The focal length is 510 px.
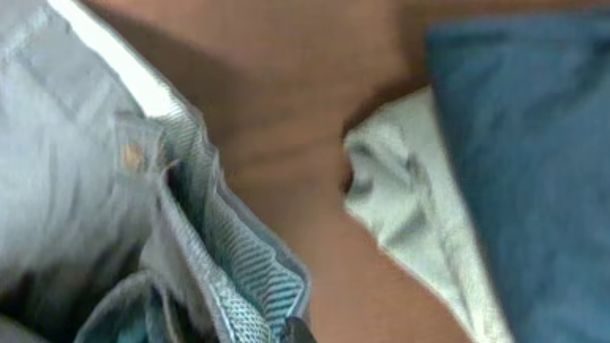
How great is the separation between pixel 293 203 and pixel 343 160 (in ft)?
0.154

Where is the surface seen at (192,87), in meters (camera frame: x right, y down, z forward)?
(-0.076, -0.056, 0.340)

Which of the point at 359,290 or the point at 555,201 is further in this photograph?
the point at 359,290

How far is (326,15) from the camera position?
0.374 metres

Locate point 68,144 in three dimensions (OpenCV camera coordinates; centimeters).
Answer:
(-14.3, -1.6, 29.8)

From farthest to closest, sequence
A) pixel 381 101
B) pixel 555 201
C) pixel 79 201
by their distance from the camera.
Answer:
pixel 381 101, pixel 79 201, pixel 555 201

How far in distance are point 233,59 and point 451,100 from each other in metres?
0.147

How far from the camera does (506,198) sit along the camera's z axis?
27.4cm

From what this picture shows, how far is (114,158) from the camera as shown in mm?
302

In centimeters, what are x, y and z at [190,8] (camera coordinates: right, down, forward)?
(-8.0, -11.3, 34.9)

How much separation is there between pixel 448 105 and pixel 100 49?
8.43 inches

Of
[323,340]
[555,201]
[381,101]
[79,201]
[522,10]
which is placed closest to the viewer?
[555,201]

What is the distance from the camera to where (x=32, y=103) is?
0.982ft

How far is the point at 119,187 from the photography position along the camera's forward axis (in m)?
0.299

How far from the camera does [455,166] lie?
0.298 meters

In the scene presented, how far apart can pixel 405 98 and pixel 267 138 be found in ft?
0.349

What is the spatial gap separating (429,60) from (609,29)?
0.105m

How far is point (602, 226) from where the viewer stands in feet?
0.874

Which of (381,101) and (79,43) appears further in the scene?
(381,101)

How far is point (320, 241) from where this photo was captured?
345 millimetres

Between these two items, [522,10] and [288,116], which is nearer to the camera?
[288,116]

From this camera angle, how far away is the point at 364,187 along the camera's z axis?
0.339 m

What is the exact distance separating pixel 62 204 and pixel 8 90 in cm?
7.9
